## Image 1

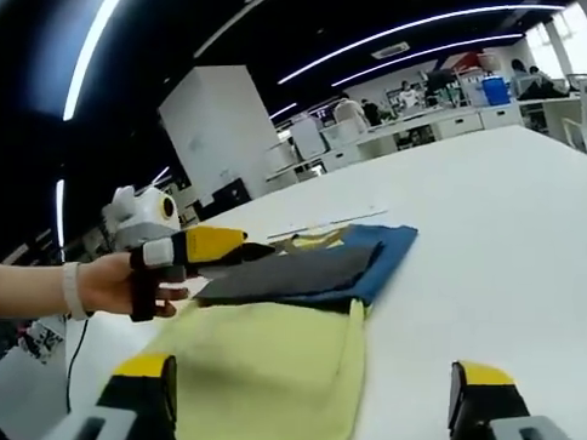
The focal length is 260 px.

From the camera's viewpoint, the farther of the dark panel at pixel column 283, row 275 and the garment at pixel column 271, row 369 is the dark panel.
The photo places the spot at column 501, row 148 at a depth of 46.2cm.
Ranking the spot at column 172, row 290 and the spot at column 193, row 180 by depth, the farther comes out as the spot at column 193, row 180.
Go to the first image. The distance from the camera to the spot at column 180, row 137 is 308.2cm.
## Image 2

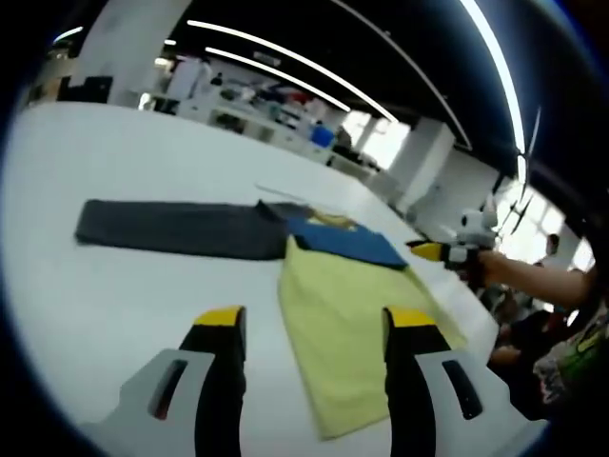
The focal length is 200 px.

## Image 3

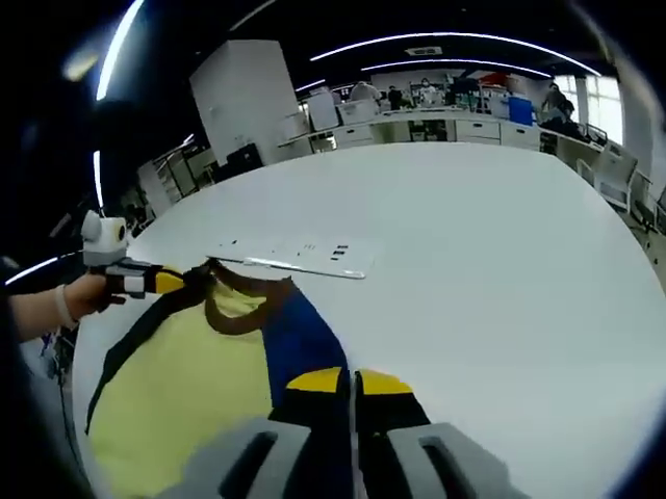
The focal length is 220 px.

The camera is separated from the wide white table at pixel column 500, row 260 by 16.6cm.
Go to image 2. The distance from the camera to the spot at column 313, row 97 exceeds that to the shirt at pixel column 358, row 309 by 558.0cm.
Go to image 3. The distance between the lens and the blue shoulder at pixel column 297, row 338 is 14.6cm.
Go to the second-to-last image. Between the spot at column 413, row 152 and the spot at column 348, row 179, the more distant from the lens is the spot at column 413, row 152.
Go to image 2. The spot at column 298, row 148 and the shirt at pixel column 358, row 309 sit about 229.5cm from each other.
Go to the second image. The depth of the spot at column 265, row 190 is 45.7cm.
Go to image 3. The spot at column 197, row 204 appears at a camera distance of 78.1cm.
